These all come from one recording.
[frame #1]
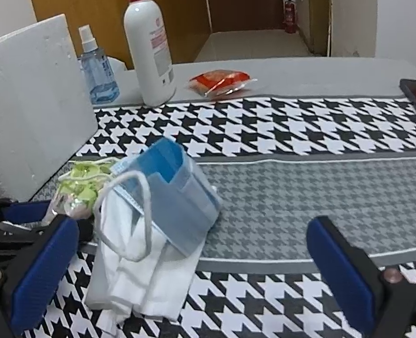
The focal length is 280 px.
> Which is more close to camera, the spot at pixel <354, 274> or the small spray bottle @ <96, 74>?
spot at pixel <354, 274>
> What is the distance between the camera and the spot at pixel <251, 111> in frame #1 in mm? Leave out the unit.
329
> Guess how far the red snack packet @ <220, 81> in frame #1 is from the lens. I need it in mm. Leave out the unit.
352
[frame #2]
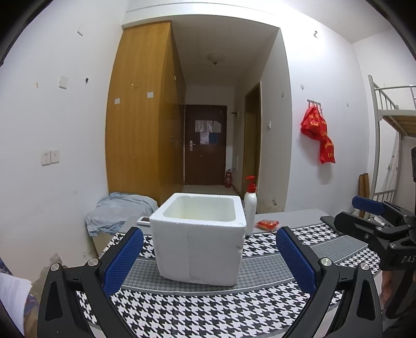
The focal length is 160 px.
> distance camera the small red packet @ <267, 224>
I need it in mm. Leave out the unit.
545
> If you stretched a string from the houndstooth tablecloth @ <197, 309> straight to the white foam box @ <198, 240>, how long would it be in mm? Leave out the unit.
147
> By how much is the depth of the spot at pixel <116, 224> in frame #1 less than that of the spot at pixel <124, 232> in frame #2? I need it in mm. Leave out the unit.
304
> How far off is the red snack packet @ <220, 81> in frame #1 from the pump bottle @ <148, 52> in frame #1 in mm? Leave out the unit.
102
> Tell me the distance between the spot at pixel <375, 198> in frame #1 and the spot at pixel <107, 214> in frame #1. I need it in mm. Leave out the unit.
212
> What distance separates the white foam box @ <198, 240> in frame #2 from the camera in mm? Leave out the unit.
274
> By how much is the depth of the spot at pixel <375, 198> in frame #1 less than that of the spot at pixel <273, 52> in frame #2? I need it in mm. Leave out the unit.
1211
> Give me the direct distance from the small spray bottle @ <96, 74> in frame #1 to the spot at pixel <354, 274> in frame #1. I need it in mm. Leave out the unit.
419
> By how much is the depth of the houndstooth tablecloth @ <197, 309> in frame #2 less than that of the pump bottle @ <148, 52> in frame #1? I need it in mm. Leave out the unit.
87
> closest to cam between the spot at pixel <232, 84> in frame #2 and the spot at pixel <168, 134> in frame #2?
spot at pixel <168, 134> in frame #2
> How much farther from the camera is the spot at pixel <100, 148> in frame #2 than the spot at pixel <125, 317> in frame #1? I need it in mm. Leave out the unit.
1125
